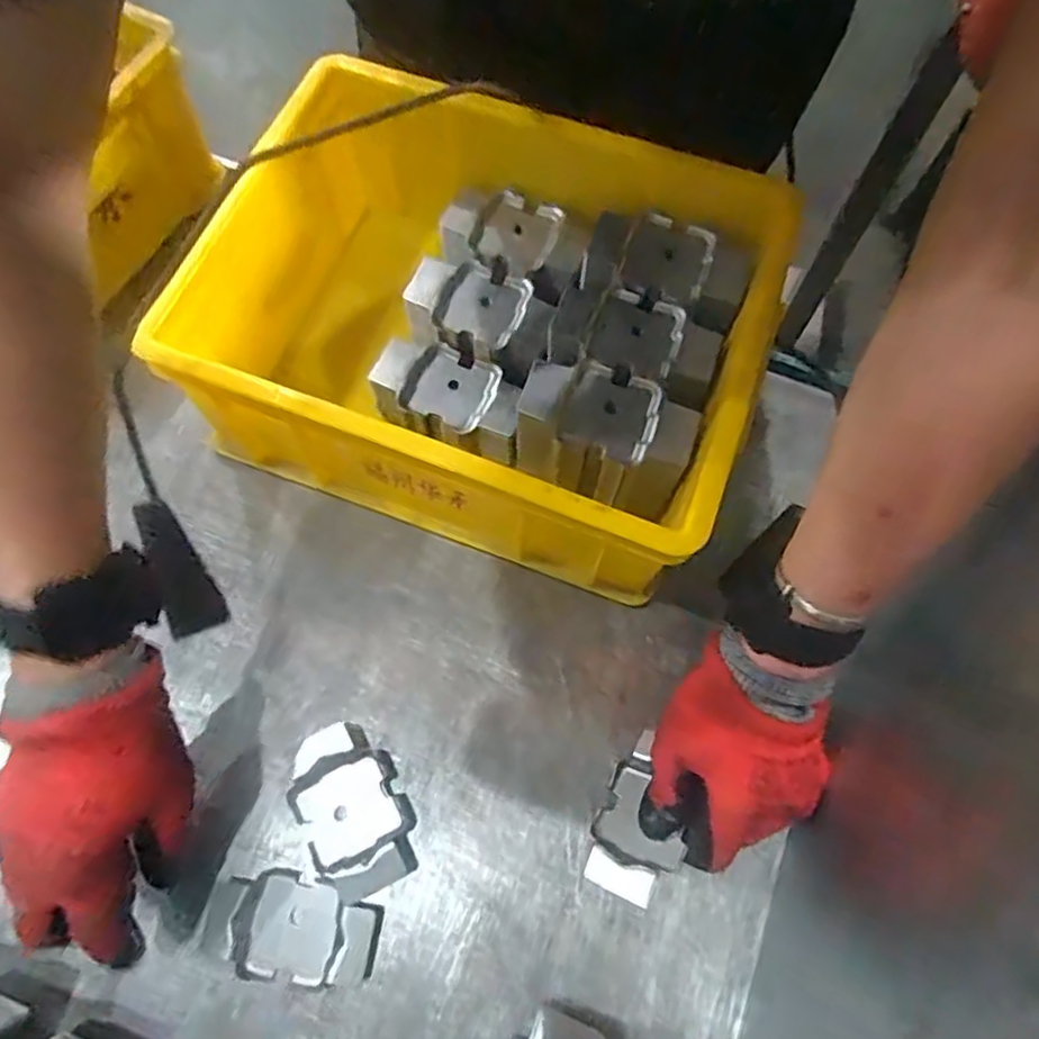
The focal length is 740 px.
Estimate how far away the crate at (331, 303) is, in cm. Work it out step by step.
Edges: (210, 219), (754, 410)
True size ≈ 38.8 cm
Size in the image = sqrt((754 - 210)^2 + (410 - 219)^2) = 577 px
Depth = focal length * true size / size in the image = 740 * 38.8 / 577 = 49.8 cm
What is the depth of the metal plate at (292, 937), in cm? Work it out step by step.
Edges: (203, 929), (381, 929)
True size ≈ 9.8 cm
Size in the image = 381 - 203 = 178 px
Depth = focal length * true size / size in the image = 740 * 9.8 / 178 = 40.7 cm
